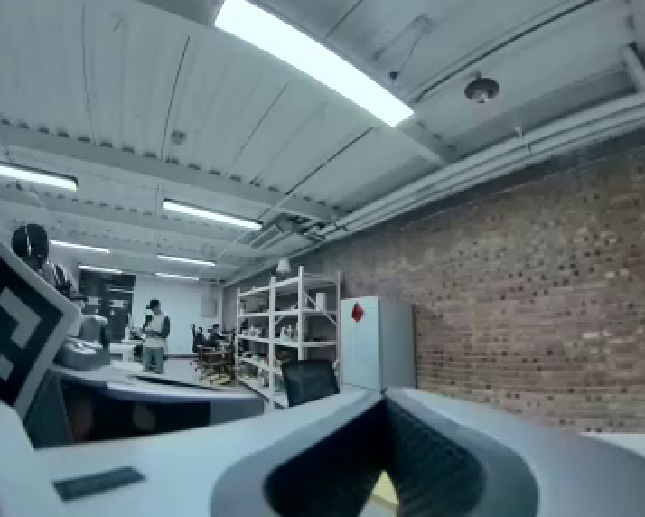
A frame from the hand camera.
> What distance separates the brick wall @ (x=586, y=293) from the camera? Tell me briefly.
Around 1.30 meters.
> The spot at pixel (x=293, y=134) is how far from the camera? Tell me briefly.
I'd estimate 2.25 meters.
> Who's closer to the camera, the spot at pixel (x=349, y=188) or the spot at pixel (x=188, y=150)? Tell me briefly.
Looks like the spot at pixel (x=188, y=150).
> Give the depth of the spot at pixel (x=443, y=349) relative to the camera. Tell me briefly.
Approximately 2.25 meters.
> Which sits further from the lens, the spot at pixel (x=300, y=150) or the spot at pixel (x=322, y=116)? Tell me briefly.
The spot at pixel (x=300, y=150) is the farther one.
